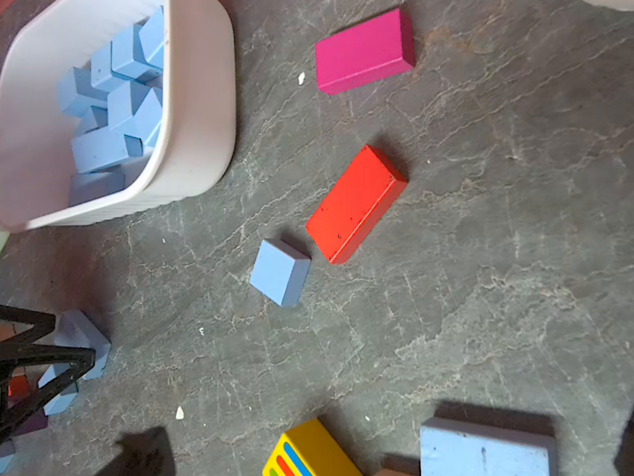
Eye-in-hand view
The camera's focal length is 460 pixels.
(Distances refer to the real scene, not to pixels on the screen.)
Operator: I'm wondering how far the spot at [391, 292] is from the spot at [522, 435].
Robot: 9.1 cm
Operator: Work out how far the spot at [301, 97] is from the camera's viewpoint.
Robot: 30.2 cm
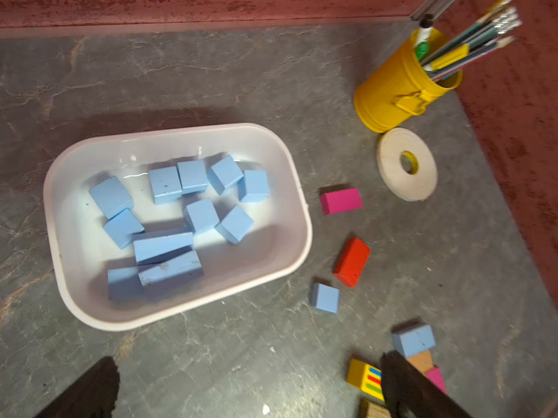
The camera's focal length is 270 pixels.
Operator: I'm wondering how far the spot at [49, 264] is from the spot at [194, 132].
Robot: 19.2 cm
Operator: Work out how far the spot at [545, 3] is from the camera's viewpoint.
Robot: 52.1 cm
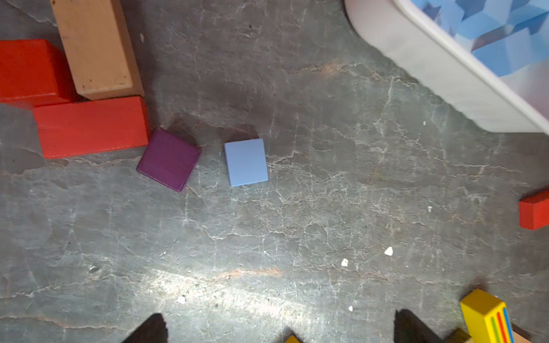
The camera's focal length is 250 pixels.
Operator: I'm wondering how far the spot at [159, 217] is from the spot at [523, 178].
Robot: 38.1 cm
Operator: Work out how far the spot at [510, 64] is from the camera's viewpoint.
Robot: 21.8 cm
